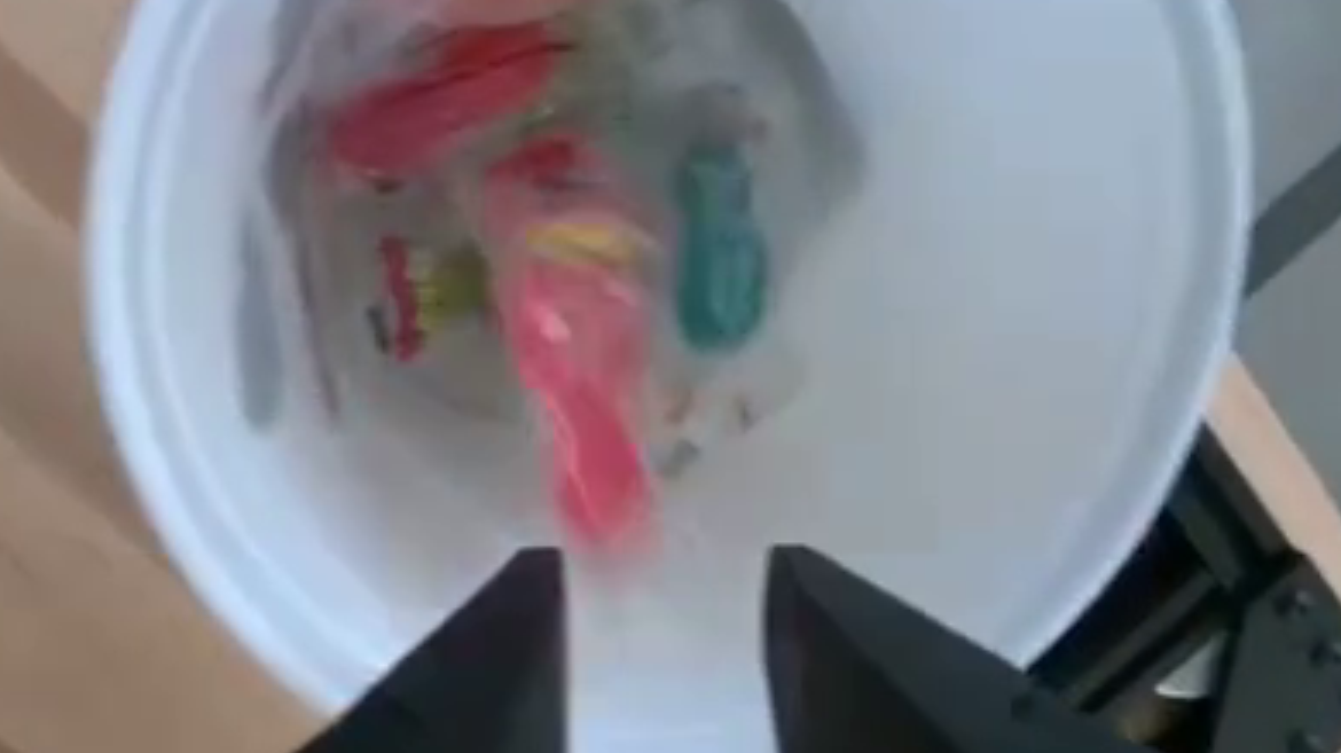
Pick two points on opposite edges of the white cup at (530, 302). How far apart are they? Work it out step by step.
Actual size: about 14.7 cm
Opposite edges: (91, 302), (1236, 302)
Size in the image = 1236 - 91 = 1145 px
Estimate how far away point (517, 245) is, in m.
0.209
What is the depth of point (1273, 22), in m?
1.182
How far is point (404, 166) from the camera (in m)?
0.210
